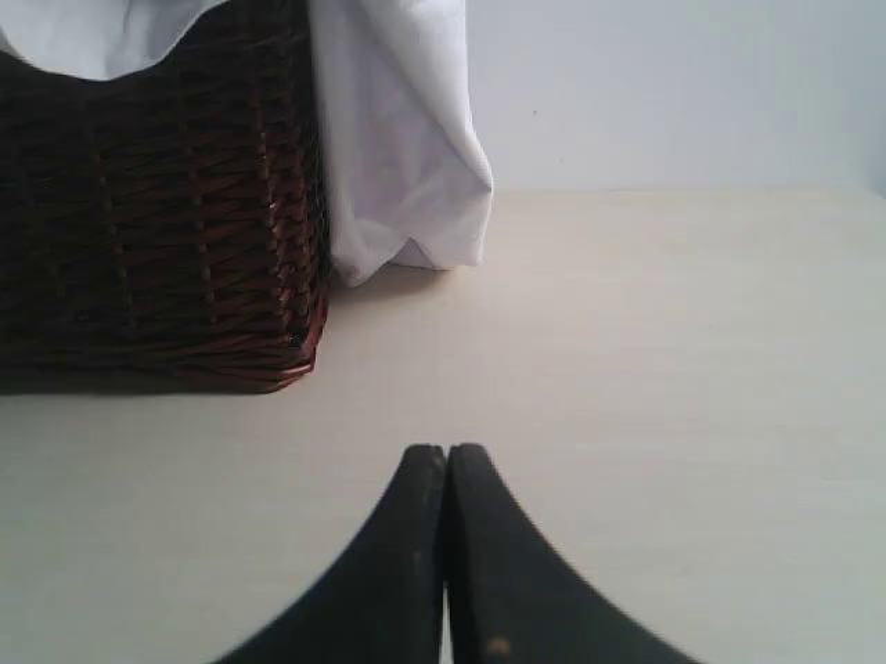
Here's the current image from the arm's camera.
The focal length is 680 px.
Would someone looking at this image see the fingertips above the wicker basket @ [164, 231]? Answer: No.
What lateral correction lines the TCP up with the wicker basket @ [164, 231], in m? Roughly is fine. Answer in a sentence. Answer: Taken left-right from the claw, the wicker basket @ [164, 231] is located 0.14 m to the left.
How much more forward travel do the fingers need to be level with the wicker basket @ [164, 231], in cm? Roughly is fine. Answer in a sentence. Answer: The forward offset of the wicker basket @ [164, 231] from the gripper's fingertips along the tool axis is 24 cm.
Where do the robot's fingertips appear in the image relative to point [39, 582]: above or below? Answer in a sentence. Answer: In the image, the robot's fingertips are above point [39, 582].
